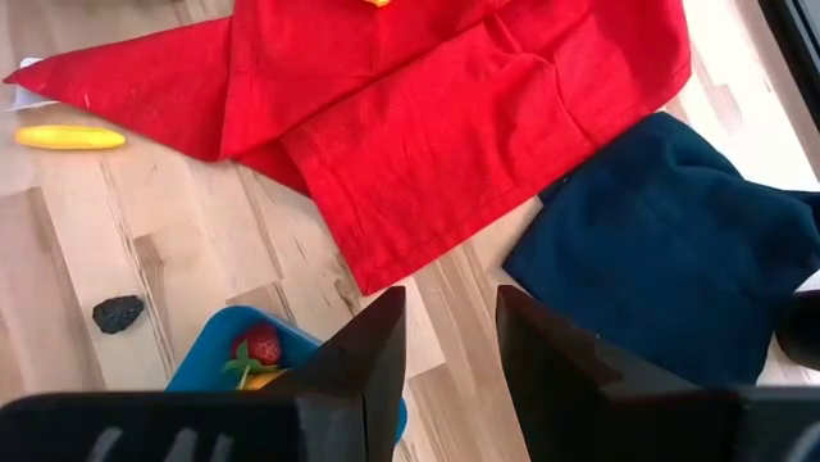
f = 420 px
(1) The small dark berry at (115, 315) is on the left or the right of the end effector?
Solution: left
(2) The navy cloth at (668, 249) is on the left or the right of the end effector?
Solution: right
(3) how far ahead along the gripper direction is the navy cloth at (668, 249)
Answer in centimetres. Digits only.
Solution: 21.9
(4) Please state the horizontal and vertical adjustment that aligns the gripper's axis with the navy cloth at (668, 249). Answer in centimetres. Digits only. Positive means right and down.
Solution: [19.6, 7.8]
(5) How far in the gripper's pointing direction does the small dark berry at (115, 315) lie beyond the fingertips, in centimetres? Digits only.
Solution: 13.2
